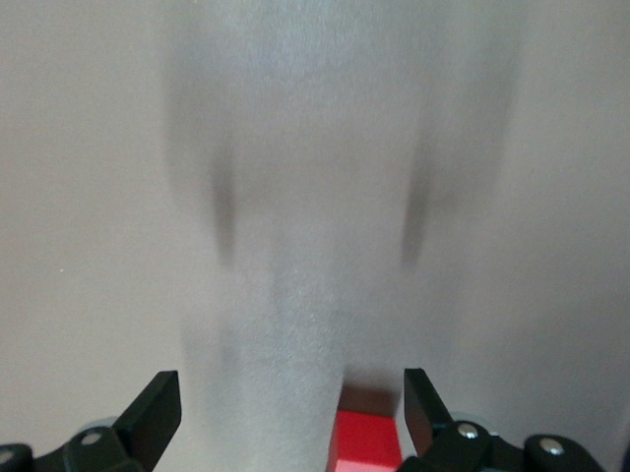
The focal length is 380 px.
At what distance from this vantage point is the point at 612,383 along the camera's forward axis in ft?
0.704

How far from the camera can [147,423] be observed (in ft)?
0.394

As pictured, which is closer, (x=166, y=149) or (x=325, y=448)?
(x=166, y=149)

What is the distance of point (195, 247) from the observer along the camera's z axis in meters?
0.198

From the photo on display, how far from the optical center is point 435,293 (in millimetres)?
202

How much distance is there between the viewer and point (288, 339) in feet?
0.699

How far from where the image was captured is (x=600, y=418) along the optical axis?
0.727 ft

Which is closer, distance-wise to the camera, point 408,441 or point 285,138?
point 285,138

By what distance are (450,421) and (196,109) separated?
164 millimetres

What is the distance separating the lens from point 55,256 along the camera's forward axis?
20.3cm

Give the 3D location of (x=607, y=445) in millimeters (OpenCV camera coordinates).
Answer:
(174, 125, 227)

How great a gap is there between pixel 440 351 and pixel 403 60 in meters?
0.152

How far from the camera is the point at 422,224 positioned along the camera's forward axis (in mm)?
191

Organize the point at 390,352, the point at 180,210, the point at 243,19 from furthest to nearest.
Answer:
the point at 390,352 → the point at 180,210 → the point at 243,19

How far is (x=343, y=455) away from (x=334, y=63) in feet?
0.629

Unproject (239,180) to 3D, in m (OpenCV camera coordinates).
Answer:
(-0.038, -0.028, 0.187)

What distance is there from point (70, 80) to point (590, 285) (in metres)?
0.277
